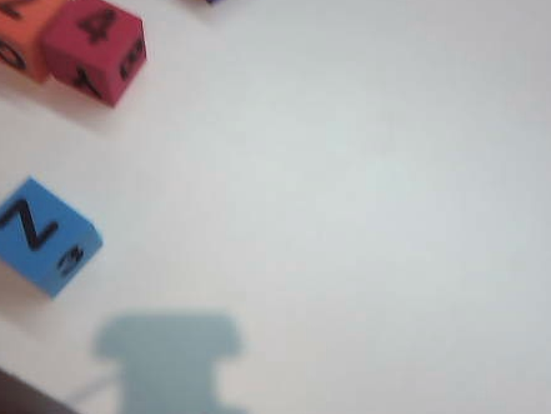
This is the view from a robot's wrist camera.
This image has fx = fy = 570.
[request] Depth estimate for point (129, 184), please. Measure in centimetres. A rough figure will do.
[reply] Roughly 42cm
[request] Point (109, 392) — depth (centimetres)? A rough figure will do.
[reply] Roughly 37cm
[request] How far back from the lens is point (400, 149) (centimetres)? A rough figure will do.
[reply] Roughly 47cm
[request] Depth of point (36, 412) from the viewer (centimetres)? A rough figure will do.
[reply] Roughly 39cm
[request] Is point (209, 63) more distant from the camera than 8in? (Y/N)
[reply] Y
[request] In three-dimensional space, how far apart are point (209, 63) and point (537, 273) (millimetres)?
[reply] Roughly 310mm
